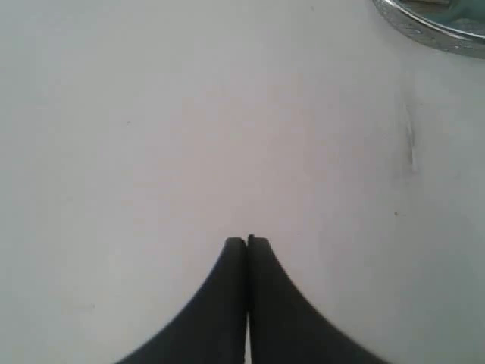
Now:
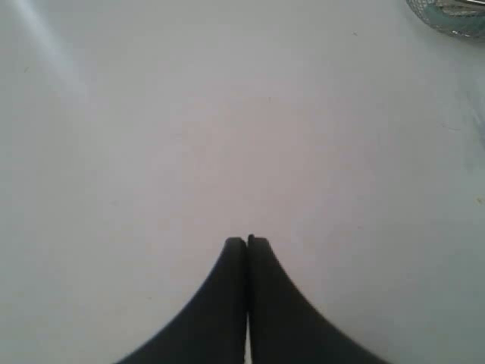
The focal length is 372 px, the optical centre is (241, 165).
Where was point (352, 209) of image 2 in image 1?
[293, 215]
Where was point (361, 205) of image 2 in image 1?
[301, 211]
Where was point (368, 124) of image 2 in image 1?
[316, 127]
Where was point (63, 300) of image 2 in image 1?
[41, 294]
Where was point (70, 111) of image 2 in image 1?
[13, 80]
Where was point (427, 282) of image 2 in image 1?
[343, 282]
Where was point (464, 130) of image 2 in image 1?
[395, 140]
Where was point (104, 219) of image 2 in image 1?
[69, 215]
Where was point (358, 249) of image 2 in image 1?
[294, 252]
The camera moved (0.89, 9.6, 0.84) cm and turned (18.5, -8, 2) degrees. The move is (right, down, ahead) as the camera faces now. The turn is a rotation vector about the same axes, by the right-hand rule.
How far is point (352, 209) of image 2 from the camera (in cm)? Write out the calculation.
Same point in image 1: (293, 215)
Lens distortion: small
Corrected for the turn = (293, 215) rotated by (-18.5, 8, -2) degrees = (361, 349)
Shift in y = 349 - 209 = 140 px
Pixels from centre = 349 - 165 = 184 px
Depth = (focal length * move down - pixels from centre * move ahead) / shift = (372 * 9.6 - 184 * 0.84) / 140 = (3571.2 - 154.56) / 140 = 3416.64 / 140 = 24.4 cm
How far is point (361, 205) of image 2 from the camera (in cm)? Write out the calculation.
Same point in image 1: (301, 211)
Lens distortion: small
Corrected for the turn = (301, 211) rotated by (-18.5, 8, -2) degrees = (370, 344)
Shift in y = 344 - 205 = 139 px
Pixels from centre = 344 - 165 = 179 px
Depth = (focal length * move down - pixels from centre * move ahead) / shift = (372 * 9.6 - 179 * 0.84) / 139 = (3571.2 - 150.36) / 139 = 3420.84 / 139 = 24.6 cm
